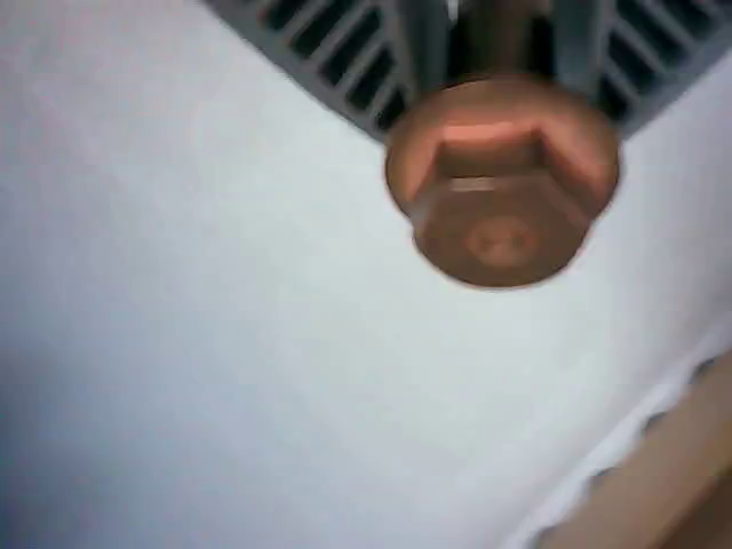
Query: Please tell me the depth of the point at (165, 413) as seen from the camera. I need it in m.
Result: The depth is 0.240 m.
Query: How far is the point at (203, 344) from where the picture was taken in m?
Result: Approximately 0.231 m.
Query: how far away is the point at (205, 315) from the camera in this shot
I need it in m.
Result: 0.228 m, roughly.
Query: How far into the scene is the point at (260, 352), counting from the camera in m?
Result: 0.229 m.
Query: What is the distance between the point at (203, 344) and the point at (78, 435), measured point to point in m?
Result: 0.078 m
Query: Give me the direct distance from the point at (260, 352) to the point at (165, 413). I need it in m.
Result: ~0.055 m
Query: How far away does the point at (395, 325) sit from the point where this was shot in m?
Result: It's about 0.220 m away.
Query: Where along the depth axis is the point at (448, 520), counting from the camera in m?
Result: It's roughly 0.236 m from the lens.
